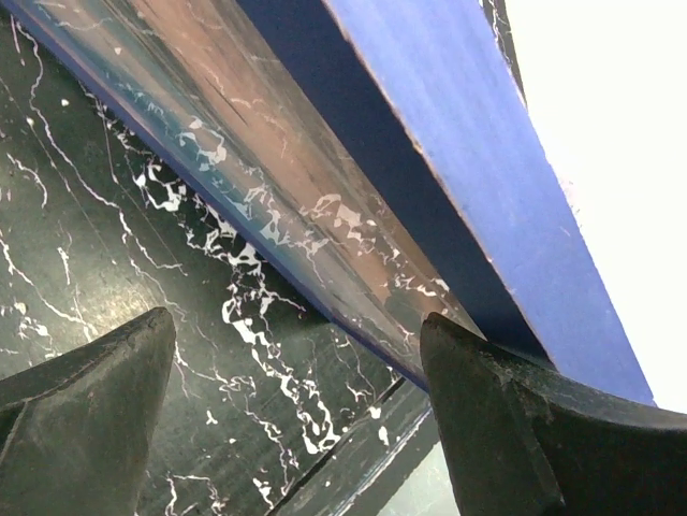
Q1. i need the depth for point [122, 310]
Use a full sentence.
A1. From the lens, point [122, 310] is about 13.7 inches away.

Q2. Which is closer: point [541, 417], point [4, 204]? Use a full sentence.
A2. When point [541, 417] and point [4, 204] are compared by distance to the camera, the closer is point [541, 417].

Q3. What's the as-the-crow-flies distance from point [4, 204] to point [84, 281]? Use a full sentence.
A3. The distance of point [4, 204] from point [84, 281] is about 2.9 inches.

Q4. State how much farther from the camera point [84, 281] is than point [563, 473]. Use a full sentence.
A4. Depth-wise, point [84, 281] exceeds point [563, 473] by 10.1 inches.

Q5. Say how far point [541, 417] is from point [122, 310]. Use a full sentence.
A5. In the real scene, point [541, 417] and point [122, 310] are separated by 13.3 inches, point to point.

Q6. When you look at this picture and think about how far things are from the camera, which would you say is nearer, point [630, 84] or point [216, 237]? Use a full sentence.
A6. Weighing point [630, 84] against point [216, 237] for camera distance, the nearer is point [216, 237].

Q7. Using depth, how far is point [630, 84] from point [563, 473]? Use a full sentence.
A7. Measured in 3D, the distance from point [630, 84] to point [563, 473] is 28.6 inches.

